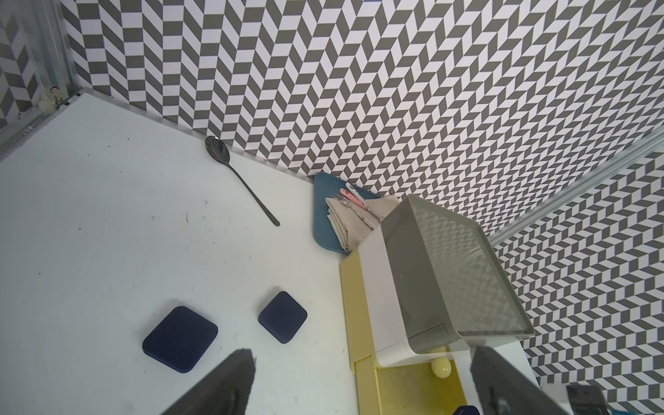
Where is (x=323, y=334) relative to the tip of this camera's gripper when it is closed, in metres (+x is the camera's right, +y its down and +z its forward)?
(-0.048, 0.129, 0.300)

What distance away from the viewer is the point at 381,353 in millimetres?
337

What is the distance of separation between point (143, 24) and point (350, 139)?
376 mm

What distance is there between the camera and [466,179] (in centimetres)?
69.6

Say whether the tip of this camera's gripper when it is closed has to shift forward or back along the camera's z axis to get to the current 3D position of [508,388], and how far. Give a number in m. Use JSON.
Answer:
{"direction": "back", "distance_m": 0.026}

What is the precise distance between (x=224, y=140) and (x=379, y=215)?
40.3 centimetres

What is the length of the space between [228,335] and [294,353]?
0.322 ft

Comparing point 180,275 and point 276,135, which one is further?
point 276,135

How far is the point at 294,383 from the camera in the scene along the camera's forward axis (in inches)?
13.17

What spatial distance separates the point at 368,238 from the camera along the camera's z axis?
0.415m

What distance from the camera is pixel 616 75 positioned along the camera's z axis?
51.2 centimetres

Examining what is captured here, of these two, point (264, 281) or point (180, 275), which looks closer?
point (180, 275)

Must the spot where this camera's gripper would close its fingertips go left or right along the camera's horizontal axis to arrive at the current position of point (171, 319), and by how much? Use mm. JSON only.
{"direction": "left", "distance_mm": 222}

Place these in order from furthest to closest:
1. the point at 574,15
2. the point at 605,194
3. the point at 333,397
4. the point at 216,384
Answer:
the point at 605,194 → the point at 574,15 → the point at 333,397 → the point at 216,384

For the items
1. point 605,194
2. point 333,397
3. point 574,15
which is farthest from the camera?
point 605,194

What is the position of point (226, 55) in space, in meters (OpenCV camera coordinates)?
(-0.209, -0.260, 0.385)

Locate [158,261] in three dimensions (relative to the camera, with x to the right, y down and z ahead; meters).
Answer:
(-0.268, 0.050, 0.320)

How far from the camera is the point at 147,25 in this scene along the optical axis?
1.135 ft

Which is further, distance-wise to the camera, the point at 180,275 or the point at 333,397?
the point at 333,397

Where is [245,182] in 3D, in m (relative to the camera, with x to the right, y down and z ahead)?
(-0.209, -0.072, 0.454)

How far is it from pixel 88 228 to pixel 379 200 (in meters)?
0.567

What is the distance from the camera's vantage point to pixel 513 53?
45.1 cm

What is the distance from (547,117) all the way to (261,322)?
2.476 feet

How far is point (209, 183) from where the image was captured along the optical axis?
41.8cm

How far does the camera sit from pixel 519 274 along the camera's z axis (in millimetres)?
859

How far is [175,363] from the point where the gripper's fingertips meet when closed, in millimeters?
285

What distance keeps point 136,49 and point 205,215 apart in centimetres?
26.1
